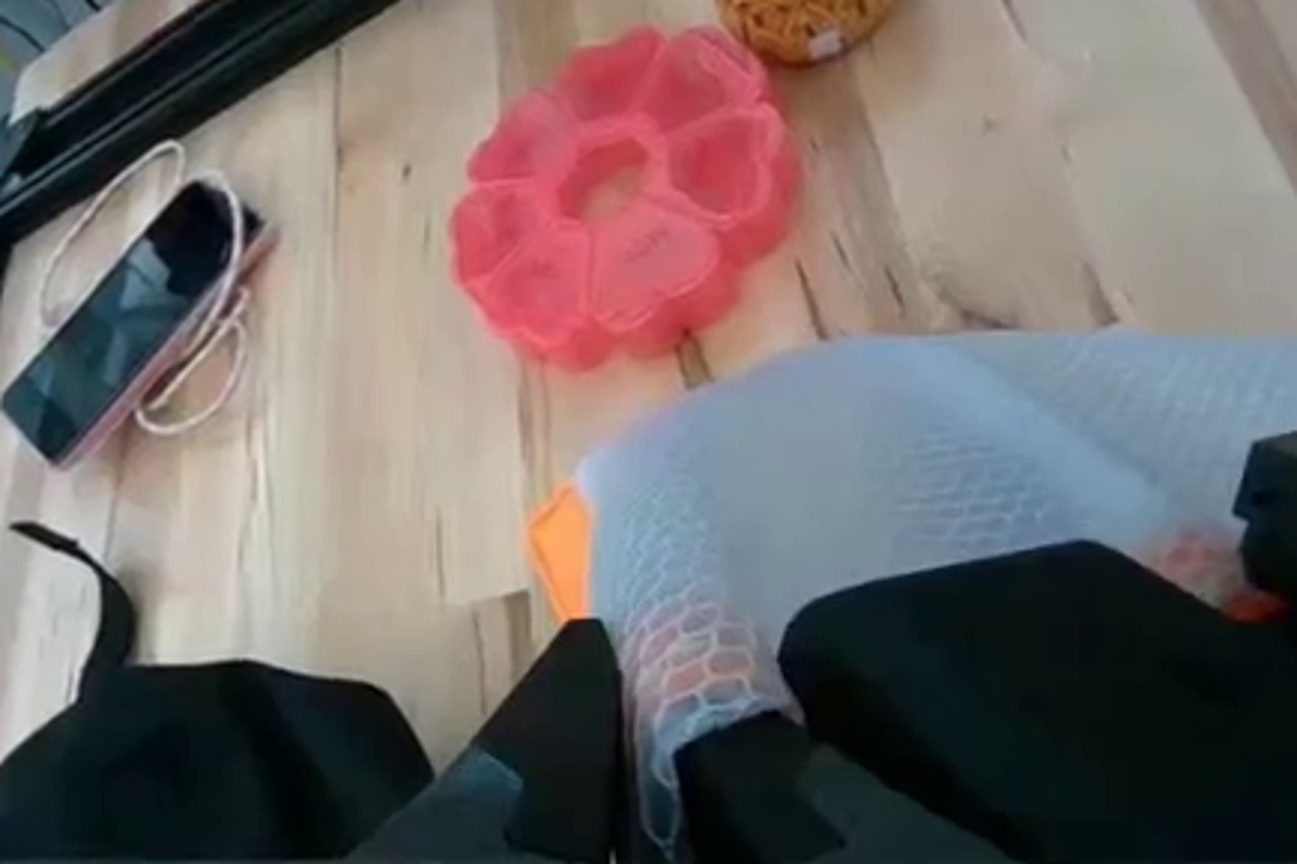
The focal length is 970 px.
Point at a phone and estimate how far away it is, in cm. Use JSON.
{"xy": [124, 336], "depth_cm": 45.5}
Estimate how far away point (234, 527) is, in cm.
39.8
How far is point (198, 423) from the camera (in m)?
0.436
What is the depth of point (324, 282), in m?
0.426
